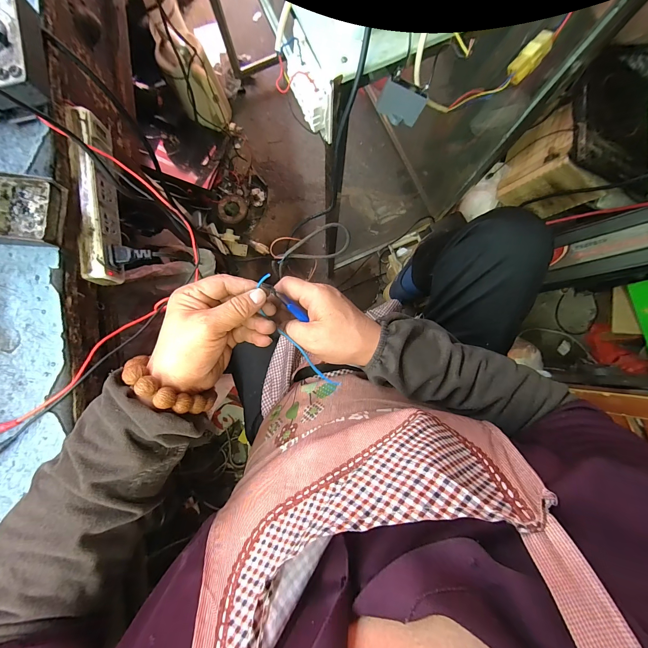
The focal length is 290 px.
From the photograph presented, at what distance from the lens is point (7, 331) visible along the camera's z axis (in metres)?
0.308

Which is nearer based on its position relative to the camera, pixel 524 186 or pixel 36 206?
pixel 36 206

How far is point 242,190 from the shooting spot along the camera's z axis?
3.753 ft

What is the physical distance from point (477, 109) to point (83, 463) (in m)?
1.359

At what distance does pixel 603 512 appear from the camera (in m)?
0.162

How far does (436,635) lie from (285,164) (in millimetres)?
1314

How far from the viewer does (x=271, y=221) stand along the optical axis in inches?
45.24

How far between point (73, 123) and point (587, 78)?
114.6 centimetres

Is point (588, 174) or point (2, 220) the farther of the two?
point (588, 174)

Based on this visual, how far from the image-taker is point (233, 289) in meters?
0.300

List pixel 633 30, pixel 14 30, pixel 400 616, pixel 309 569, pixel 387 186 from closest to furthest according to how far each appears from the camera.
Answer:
pixel 400 616
pixel 309 569
pixel 14 30
pixel 633 30
pixel 387 186

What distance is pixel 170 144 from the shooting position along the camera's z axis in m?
1.062

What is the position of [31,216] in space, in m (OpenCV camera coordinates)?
(-0.315, -0.116, 0.314)

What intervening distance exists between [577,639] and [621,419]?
16.80 inches

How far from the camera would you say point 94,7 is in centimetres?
50.4

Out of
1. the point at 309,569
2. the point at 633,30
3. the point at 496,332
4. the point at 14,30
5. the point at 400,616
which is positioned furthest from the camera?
the point at 633,30

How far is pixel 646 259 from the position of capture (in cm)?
78.7

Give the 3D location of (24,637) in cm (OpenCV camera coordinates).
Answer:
(-21.5, 22.6, 21.0)

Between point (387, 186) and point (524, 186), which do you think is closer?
point (524, 186)

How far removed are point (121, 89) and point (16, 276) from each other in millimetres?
443

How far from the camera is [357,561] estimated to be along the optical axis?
17.9 centimetres

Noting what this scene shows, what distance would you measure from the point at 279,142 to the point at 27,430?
1221 millimetres

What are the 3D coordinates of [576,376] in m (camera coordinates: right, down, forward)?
(0.794, 0.166, 0.918)
